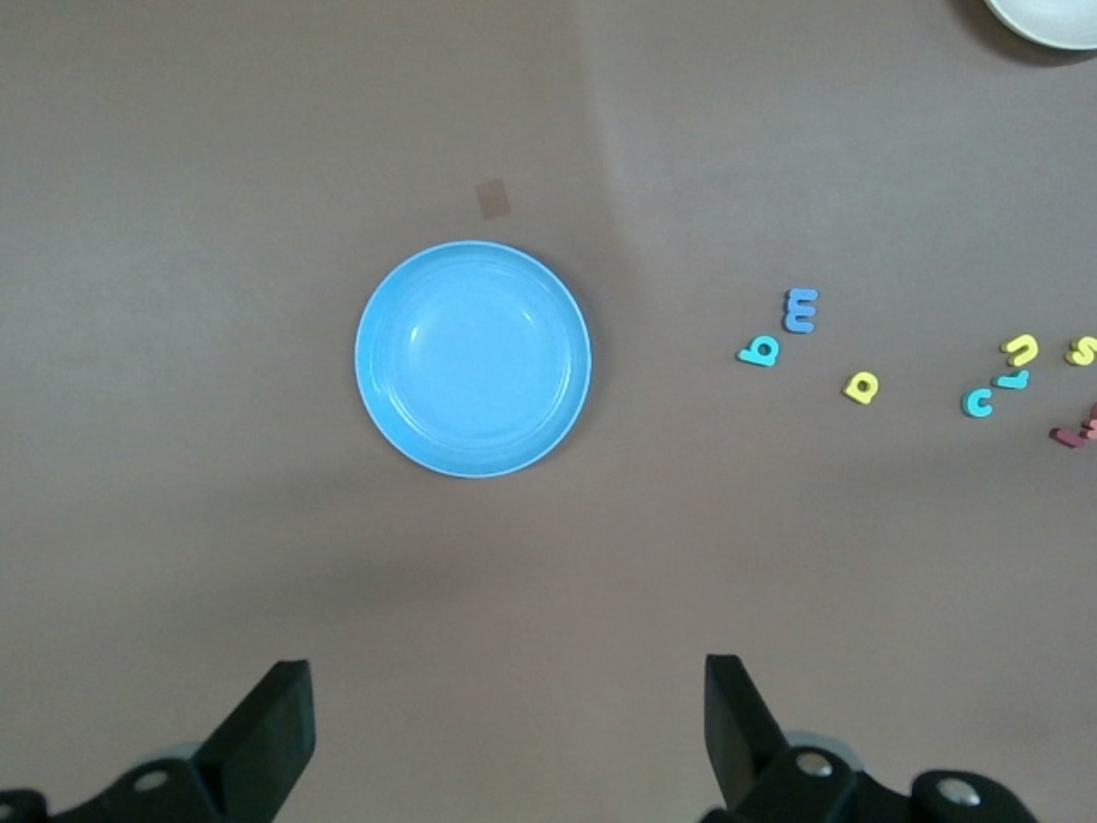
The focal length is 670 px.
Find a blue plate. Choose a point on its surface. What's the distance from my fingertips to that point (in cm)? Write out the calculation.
Where the fingertips would meet: pixel (512, 670), depth ≈ 16.4 cm
Blue plate: pixel (473, 342), depth ≈ 57.1 cm
Forward = object depth - fingertip depth = 57.1 - 16.4 = 40.7 cm
Right of the fingertips ≈ -5.8 cm
Down from the fingertips ≈ -12.8 cm
Straight-line distance = sqrt(forward^2 + right^2 + down^2) = sqrt(40.7^2 + (-5.8)^2 + (-12.8)^2) = 43.1 cm
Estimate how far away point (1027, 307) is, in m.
0.571
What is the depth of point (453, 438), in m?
0.582
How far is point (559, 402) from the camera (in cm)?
57.4
